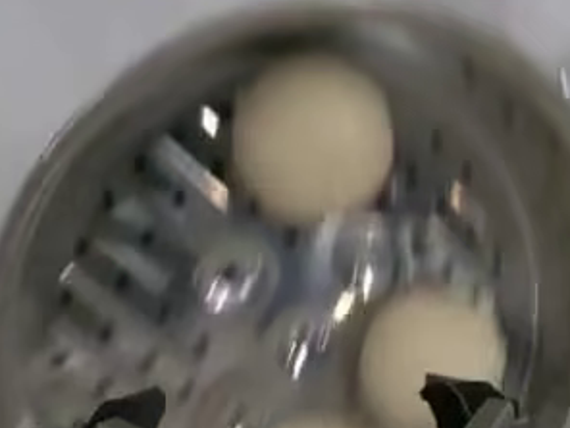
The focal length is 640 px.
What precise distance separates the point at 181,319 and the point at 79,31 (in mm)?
225

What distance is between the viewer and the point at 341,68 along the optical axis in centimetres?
29.7

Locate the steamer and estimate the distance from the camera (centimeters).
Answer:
(10,326), 25.7 centimeters

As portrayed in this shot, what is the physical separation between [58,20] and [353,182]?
243mm

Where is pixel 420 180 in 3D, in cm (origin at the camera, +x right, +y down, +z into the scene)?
(7.1, -1.7, 34.0)

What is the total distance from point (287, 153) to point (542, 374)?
191 millimetres

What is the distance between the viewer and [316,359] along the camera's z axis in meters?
0.33

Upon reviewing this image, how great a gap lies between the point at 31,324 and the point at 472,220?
23.2 cm

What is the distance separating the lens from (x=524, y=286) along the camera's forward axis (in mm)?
351

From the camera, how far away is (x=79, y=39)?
42.4cm

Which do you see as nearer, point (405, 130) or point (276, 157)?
point (276, 157)

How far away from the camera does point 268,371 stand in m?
0.32

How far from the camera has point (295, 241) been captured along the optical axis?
322 mm

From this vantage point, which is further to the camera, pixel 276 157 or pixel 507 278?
pixel 507 278

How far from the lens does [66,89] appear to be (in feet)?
1.39

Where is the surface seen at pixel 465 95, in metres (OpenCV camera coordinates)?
(0.086, -0.056, 0.310)

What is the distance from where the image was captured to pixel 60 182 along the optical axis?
0.27 m

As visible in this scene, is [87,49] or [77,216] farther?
[87,49]
